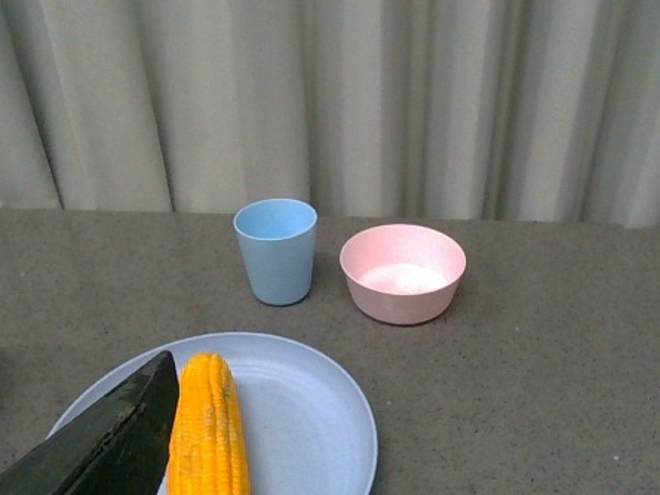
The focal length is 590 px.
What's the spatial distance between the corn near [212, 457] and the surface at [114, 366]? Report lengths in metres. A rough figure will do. around 0.18 m
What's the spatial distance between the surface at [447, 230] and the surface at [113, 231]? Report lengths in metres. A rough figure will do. around 0.39 m
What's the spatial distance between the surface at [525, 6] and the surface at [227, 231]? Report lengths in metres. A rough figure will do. around 0.42 m
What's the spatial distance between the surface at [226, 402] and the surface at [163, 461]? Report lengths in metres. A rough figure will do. around 0.33 m
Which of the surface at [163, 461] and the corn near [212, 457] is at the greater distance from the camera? the corn near [212, 457]
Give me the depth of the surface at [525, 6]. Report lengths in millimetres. around 617 mm
